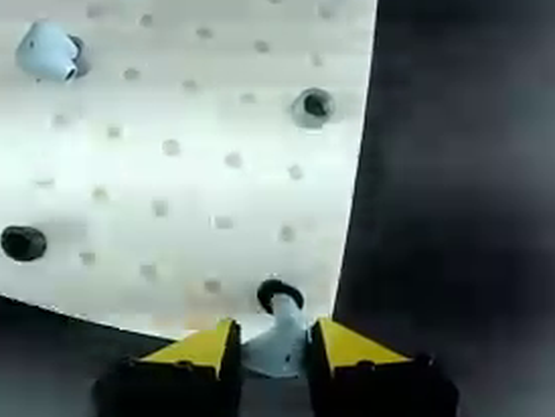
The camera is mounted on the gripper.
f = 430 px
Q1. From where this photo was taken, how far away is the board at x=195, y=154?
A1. roughly 132 mm

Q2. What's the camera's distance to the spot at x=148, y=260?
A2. roughly 128 mm

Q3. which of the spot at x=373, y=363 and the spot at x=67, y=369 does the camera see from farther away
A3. the spot at x=67, y=369

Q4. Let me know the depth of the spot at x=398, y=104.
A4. roughly 153 mm

